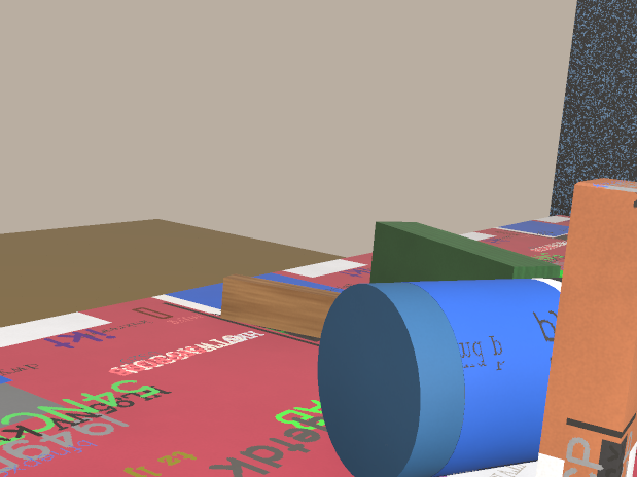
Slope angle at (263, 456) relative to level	0°
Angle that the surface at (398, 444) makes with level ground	90°
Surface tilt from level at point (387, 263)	90°
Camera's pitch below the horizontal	9°
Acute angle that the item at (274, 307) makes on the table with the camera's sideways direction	23°
